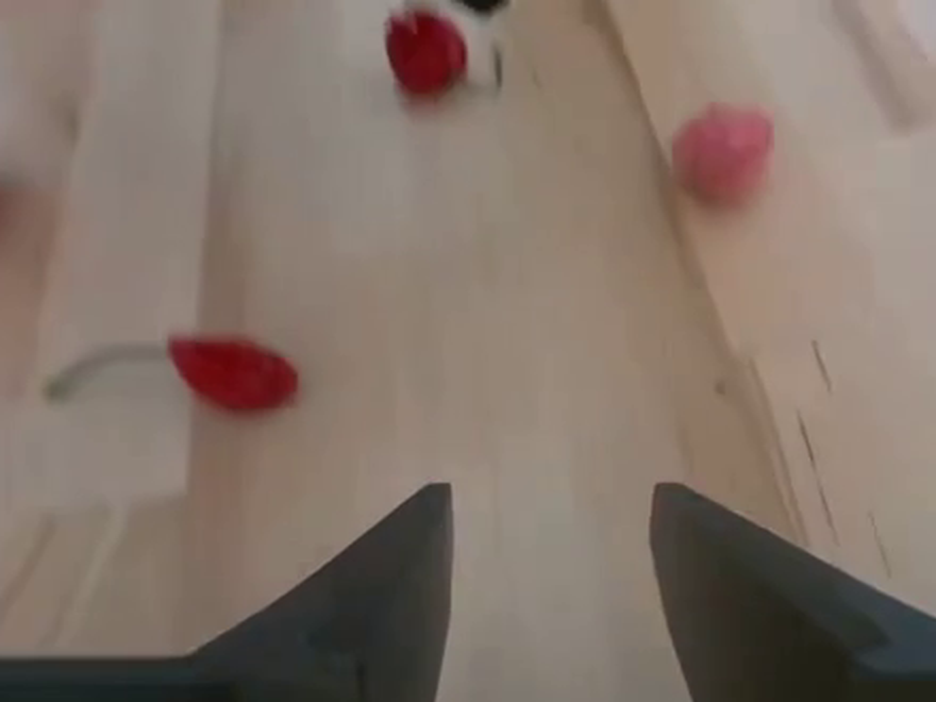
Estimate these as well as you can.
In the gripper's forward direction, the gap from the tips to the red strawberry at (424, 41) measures 14.1 centimeters.
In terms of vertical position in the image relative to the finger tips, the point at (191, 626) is further down.
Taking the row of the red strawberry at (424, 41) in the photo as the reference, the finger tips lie below it.
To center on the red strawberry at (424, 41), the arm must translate left.
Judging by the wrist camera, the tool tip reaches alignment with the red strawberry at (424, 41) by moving up.
